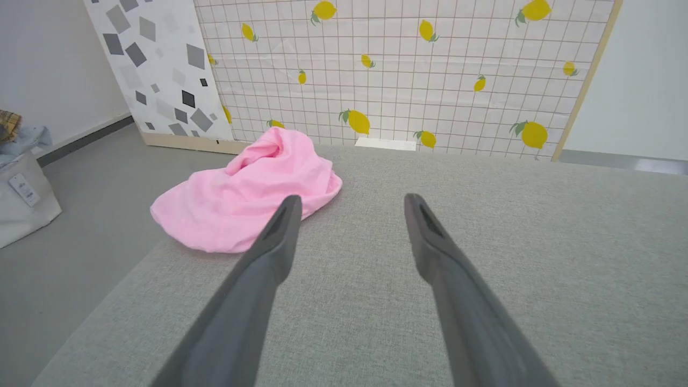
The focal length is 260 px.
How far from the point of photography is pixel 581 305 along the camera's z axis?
0.707 ft

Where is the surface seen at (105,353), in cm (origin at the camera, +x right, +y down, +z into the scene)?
(-20.9, 15.1, 21.9)

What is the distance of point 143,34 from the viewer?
0.994 m

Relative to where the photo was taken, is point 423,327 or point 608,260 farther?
point 608,260

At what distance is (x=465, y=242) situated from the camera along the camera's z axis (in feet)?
0.919

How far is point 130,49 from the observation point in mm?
1044

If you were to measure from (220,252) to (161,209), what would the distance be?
0.101m

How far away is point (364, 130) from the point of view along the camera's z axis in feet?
3.295

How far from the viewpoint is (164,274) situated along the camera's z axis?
0.284 meters

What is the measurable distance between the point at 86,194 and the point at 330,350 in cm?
137.9

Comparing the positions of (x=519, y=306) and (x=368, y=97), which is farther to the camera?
(x=368, y=97)

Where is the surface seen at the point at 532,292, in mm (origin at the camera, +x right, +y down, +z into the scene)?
(170, 97, 229)

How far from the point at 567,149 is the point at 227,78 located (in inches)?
53.79

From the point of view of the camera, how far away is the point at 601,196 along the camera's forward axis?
33.1cm

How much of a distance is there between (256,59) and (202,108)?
0.369 meters

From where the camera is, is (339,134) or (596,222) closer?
(596,222)

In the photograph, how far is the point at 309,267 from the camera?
0.270 meters
